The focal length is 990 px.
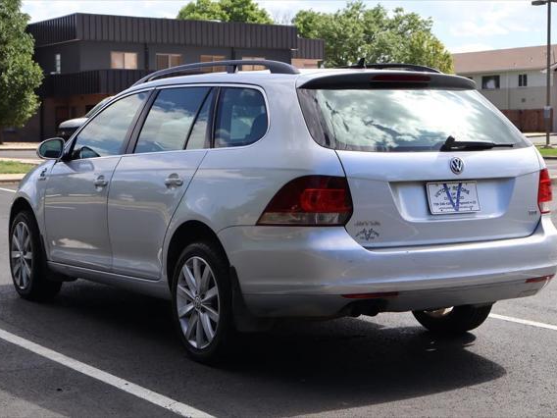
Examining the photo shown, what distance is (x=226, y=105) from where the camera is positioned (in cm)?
636

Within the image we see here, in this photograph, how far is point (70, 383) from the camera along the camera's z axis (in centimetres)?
576

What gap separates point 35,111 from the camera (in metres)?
57.8

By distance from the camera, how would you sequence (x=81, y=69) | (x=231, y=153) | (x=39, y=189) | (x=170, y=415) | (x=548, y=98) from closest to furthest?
(x=170, y=415)
(x=231, y=153)
(x=39, y=189)
(x=548, y=98)
(x=81, y=69)

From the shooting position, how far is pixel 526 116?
2955 inches

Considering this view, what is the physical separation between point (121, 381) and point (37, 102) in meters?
54.8

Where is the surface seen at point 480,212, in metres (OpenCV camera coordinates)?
(1.18, 0.02, 5.81)

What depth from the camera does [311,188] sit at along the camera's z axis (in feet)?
17.9

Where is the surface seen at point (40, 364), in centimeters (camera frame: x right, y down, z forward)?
(-149, 97, 620)

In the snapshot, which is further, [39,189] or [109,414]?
[39,189]

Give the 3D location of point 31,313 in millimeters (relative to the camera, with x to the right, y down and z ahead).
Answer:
(-1956, 828, 7873)

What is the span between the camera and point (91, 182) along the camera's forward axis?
7.36 m

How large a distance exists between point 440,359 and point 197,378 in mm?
1606

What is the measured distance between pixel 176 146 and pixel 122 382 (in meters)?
1.68

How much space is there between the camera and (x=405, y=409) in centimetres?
525

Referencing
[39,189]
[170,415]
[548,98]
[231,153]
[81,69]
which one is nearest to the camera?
[170,415]

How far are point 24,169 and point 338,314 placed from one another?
23737mm

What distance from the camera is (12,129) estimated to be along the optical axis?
63251 millimetres

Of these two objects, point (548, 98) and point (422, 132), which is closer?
point (422, 132)

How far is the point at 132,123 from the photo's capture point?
7.22m

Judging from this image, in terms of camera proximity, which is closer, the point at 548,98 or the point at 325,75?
the point at 325,75

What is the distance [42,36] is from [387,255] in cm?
5841

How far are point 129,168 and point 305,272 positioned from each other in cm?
201
